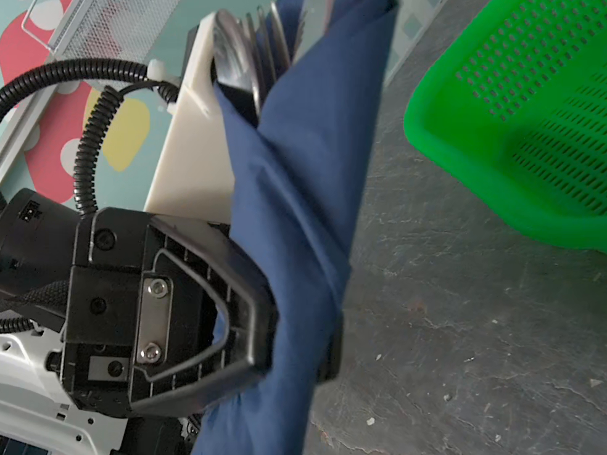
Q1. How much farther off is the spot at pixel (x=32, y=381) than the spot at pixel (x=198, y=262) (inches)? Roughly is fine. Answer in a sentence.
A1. Along the optical axis, the spot at pixel (x=32, y=381) is offset behind the spot at pixel (x=198, y=262) by 6 inches.

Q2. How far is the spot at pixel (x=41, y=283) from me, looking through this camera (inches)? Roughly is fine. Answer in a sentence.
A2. Looking through the camera, the spot at pixel (x=41, y=283) is about 8 inches away.

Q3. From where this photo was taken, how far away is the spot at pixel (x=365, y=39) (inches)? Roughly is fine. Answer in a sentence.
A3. The camera is separated from the spot at pixel (x=365, y=39) by 4 inches.

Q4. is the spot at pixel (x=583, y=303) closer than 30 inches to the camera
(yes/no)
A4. yes

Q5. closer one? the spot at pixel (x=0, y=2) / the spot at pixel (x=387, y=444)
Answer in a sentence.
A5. Comparing how far the spot at pixel (x=0, y=2) and the spot at pixel (x=387, y=444) are from the camera, the nearer is the spot at pixel (x=387, y=444).

